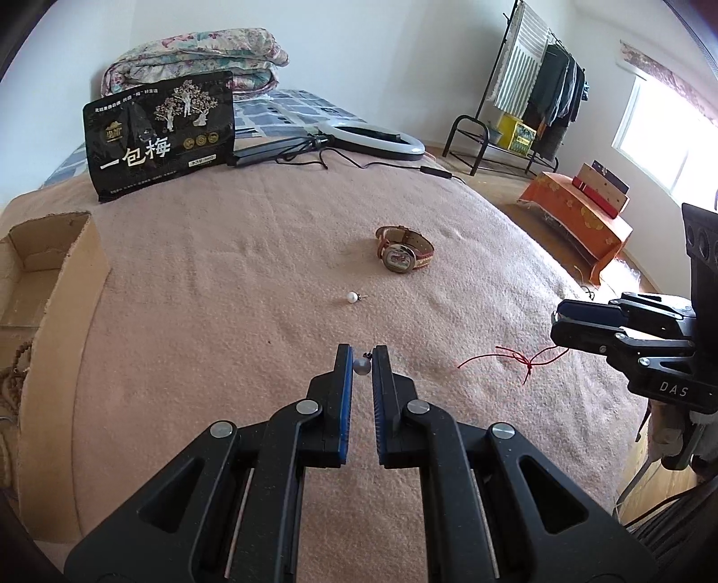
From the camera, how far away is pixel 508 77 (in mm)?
1325

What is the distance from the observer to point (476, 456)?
0.063m

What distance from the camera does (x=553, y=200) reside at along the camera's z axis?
1306 mm

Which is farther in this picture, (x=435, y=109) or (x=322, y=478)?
(x=435, y=109)

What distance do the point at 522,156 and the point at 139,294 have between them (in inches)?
102.34

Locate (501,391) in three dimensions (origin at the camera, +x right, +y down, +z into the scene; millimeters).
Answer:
(118, 91, 196)

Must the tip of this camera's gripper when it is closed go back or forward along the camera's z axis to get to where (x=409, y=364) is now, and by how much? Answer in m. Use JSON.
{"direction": "forward", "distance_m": 0.069}

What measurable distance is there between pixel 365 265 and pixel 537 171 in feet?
10.988

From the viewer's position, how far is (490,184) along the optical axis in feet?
5.607

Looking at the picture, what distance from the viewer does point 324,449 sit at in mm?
66

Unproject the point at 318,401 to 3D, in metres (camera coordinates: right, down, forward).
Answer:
(-0.013, 0.039, 0.084)

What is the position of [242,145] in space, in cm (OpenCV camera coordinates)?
(-21.3, -25.0, 42.8)

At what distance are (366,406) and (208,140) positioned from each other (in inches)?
16.04

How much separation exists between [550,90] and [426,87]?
1039 millimetres

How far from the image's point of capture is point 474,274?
0.300m

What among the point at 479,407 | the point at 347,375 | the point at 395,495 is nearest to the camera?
the point at 347,375

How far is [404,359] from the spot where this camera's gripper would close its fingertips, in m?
0.083

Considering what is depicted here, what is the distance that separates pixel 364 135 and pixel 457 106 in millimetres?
1732

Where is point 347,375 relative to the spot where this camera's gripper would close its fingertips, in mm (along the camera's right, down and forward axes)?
(-4, -1, -34)

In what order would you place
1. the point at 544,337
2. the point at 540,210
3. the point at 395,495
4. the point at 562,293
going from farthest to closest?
the point at 540,210
the point at 562,293
the point at 544,337
the point at 395,495

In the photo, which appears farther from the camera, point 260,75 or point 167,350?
point 260,75

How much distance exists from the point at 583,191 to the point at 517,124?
745 mm

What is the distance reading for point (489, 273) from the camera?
0.310 metres

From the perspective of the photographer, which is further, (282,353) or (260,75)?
(260,75)

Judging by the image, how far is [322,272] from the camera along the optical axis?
0.249m

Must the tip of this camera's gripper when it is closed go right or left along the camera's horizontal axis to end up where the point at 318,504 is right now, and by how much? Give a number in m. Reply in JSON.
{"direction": "left", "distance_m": 0.023}

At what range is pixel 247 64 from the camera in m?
0.733
